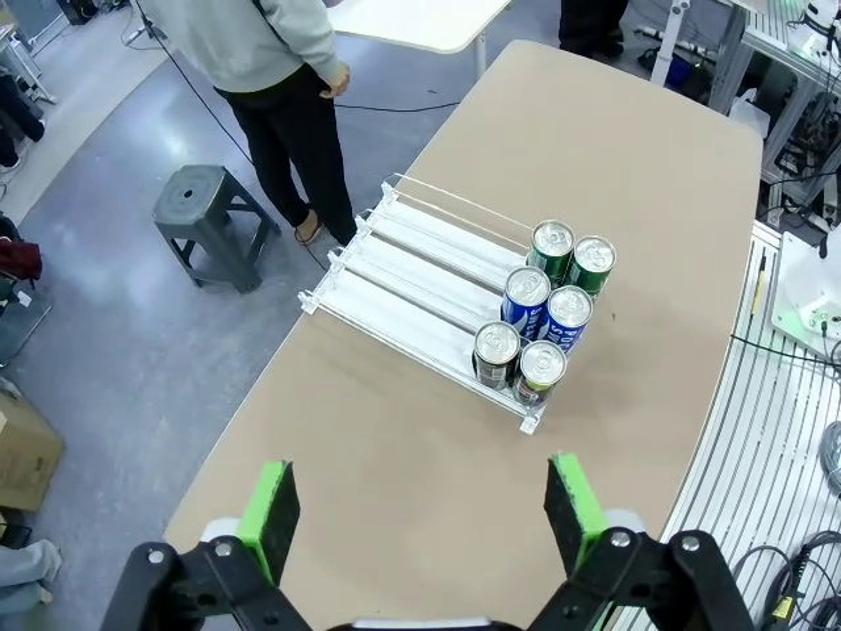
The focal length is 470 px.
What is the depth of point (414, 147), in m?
1.986
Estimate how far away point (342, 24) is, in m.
1.028
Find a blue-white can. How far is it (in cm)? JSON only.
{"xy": [527, 285], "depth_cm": 52.5}
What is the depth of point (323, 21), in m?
0.857
